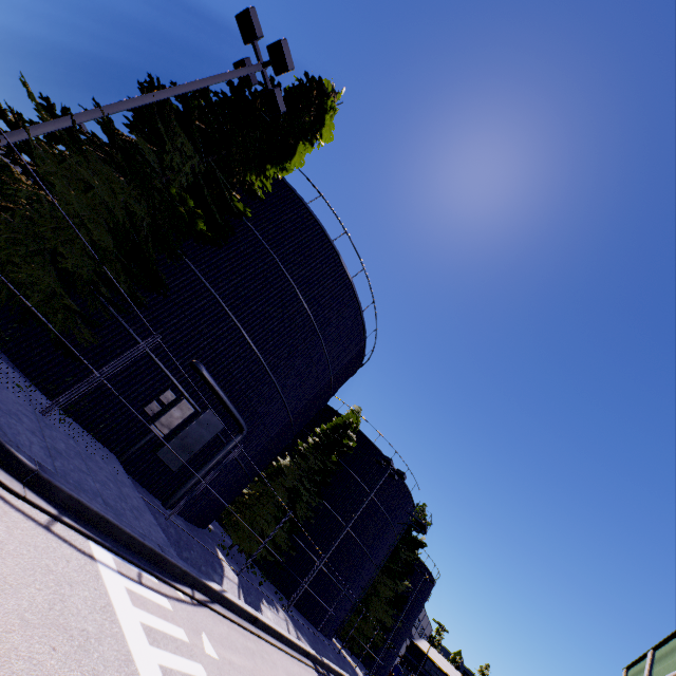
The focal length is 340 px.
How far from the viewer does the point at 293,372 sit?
1565 centimetres

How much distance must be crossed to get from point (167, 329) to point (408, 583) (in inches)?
1724

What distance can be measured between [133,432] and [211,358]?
11.5ft

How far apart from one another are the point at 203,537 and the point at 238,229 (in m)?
13.0

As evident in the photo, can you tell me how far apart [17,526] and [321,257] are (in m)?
13.6

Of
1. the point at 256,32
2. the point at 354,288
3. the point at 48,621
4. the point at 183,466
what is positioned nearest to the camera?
the point at 48,621

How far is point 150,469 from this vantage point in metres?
11.9

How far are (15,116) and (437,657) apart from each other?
97.7 metres

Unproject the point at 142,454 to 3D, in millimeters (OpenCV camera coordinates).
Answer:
(-6721, 4003, 11594)

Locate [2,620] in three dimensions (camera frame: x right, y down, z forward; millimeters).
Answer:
(-2940, 2477, 2963)

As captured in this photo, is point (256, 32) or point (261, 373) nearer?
point (256, 32)

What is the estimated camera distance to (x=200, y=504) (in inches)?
558

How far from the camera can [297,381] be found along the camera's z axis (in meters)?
16.1

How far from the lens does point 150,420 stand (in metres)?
11.7

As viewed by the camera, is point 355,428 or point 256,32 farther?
point 355,428

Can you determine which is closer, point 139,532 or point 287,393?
point 139,532

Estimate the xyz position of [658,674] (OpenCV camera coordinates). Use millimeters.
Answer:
(21784, 22861, 22969)

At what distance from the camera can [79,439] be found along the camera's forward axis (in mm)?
8805

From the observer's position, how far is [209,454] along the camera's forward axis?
1349cm

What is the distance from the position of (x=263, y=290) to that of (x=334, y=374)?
6537mm

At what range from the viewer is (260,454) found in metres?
16.3

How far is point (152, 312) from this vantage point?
1195 centimetres

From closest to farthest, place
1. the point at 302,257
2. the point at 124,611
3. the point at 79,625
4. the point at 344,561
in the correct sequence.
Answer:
the point at 79,625
the point at 124,611
the point at 302,257
the point at 344,561
